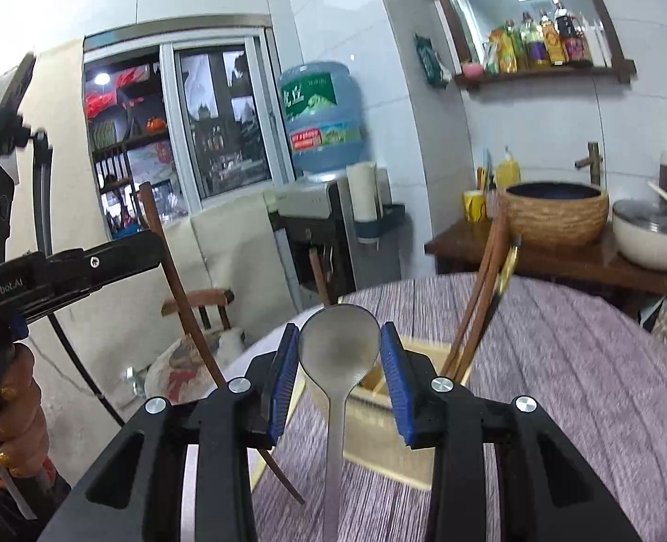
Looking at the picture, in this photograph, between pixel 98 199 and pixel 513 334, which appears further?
pixel 98 199

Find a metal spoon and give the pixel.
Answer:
(335, 446)

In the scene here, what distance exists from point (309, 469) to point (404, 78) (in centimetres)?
99.6

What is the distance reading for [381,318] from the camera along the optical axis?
0.556 m

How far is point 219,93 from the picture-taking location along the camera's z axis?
916mm

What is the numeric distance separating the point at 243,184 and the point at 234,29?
0.682 metres

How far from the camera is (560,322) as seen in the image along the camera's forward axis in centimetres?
38.4

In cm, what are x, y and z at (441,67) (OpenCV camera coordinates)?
(36.9, -69.2, 75.2)

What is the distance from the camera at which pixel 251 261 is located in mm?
1066

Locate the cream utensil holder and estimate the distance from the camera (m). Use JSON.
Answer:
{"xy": [376, 442], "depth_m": 0.227}

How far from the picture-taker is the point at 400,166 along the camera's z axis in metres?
0.919

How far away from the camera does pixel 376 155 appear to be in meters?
0.973

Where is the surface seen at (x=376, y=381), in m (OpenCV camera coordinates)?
(0.045, 0.118, 0.287)

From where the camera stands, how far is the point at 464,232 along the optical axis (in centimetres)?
91.1

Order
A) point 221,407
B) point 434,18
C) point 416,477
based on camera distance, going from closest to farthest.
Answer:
1. point 221,407
2. point 416,477
3. point 434,18

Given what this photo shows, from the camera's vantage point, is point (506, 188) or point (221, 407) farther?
point (506, 188)

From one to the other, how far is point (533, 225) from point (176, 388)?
3.330ft

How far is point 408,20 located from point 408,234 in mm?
817

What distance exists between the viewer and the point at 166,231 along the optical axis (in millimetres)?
848

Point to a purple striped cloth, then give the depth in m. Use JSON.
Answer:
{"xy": [572, 376], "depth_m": 0.278}
